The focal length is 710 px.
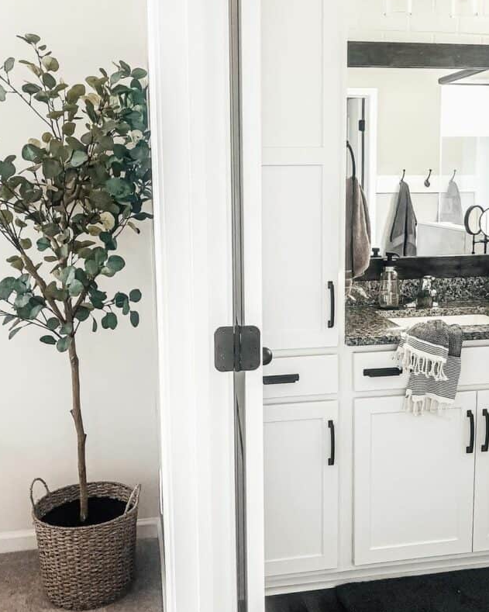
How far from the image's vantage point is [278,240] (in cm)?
112

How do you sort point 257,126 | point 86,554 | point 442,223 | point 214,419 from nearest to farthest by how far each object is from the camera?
point 442,223 → point 257,126 → point 214,419 → point 86,554

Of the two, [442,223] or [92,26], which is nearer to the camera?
[442,223]

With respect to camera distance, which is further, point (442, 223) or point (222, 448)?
point (222, 448)

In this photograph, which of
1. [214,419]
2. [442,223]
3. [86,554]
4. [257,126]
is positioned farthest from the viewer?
[86,554]

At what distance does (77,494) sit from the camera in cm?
229

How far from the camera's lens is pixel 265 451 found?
122 cm

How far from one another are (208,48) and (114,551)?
4.85ft

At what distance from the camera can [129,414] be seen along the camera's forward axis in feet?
7.92

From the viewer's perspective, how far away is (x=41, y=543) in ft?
6.90

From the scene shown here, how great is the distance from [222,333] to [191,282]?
0.36 feet

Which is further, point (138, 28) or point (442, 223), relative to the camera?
point (138, 28)

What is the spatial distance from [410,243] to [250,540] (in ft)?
2.08

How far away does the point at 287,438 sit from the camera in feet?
3.80

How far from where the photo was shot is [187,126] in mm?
1258

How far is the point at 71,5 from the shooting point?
2172 mm

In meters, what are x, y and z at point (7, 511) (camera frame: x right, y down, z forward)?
(-0.78, 0.68, 2.41)

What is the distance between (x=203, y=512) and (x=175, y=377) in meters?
0.27

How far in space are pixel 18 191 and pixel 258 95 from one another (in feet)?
3.96

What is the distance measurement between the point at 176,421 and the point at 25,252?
104 centimetres

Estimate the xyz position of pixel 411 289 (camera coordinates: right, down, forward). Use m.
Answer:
(0.23, -0.02, 0.96)

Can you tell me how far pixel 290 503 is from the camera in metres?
1.18

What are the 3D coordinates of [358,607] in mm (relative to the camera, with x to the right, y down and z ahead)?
(176, 465, 1112)
